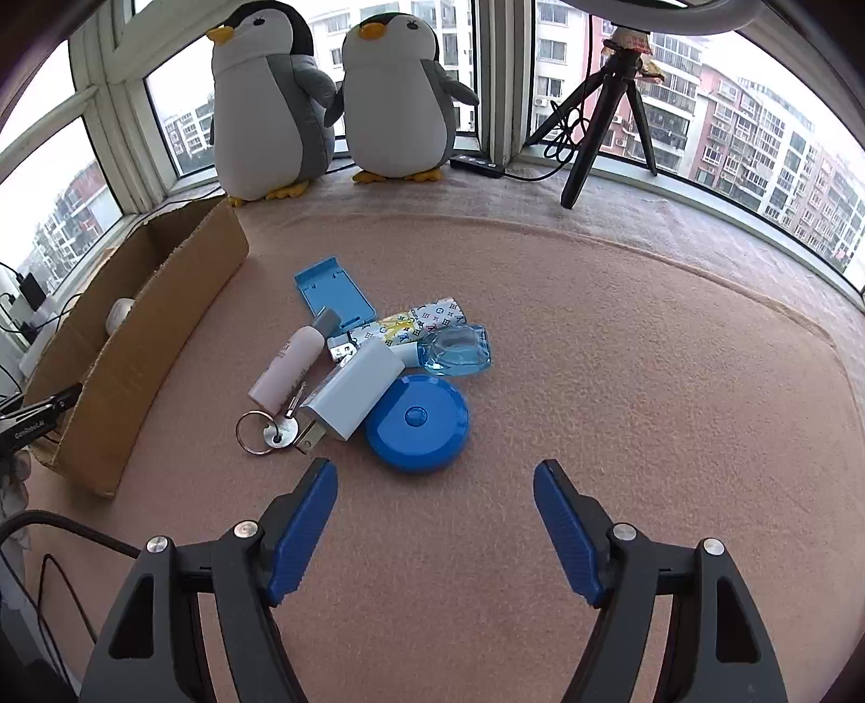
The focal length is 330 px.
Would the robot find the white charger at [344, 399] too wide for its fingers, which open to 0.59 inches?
yes

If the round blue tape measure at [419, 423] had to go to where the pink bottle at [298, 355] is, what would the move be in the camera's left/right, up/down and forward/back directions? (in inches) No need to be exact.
left 3 inches, up 1 inch, forward 1 inch

